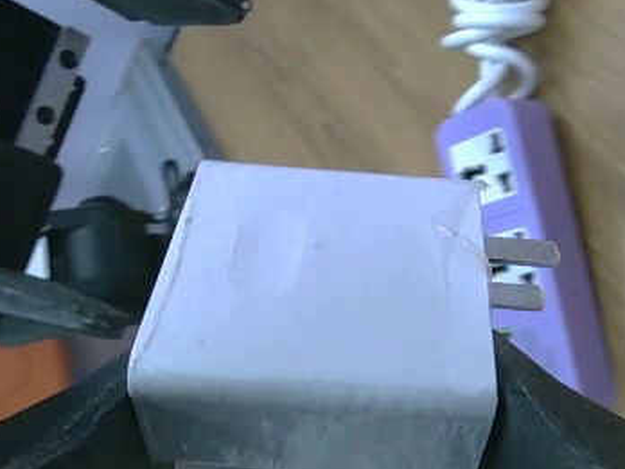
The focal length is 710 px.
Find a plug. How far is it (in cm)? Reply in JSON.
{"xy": [315, 336], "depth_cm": 11.1}
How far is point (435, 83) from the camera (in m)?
0.436
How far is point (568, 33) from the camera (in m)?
0.368
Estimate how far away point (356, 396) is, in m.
0.106
